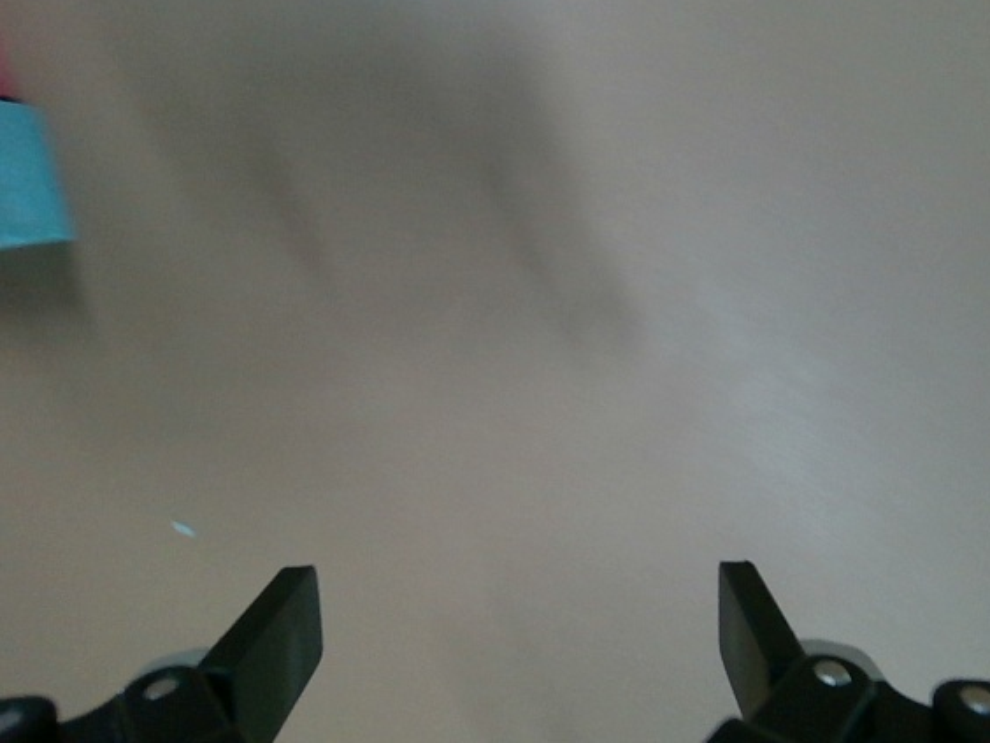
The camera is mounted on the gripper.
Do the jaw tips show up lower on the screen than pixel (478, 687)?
No.

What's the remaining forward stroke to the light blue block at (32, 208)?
Looking down the gripper's axis, the fingertips are behind the light blue block at (32, 208) by 14.0 cm.

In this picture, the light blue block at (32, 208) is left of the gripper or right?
The lateral correction needed for the light blue block at (32, 208) is to the left.

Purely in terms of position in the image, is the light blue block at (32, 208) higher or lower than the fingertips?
The light blue block at (32, 208) is higher in the image.

